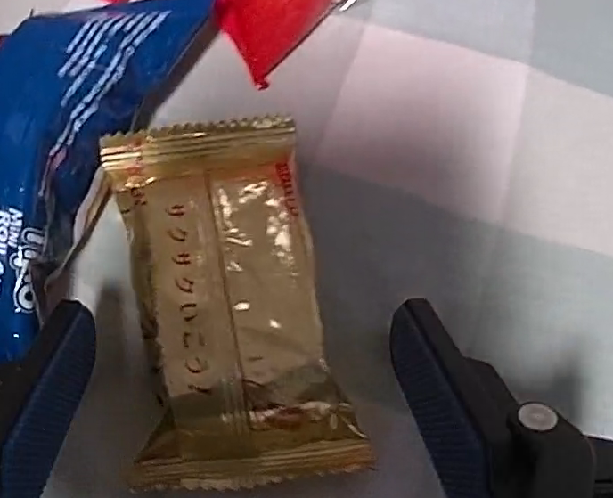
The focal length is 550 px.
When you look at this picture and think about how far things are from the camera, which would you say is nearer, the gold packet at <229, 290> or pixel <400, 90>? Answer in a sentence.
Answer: Pretty sure it's the gold packet at <229, 290>.
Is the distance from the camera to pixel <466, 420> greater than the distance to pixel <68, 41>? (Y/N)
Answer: N
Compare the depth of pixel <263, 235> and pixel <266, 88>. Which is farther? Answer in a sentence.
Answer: I'd go with pixel <266, 88>.
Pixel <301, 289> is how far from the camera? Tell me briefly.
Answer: Looks like 124 millimeters.
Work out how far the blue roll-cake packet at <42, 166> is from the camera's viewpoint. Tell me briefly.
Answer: Roughly 119 millimeters.
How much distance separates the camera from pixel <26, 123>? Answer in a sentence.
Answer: The depth is 118 millimeters.
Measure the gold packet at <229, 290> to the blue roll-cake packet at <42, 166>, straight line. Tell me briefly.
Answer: Around 54 millimeters.
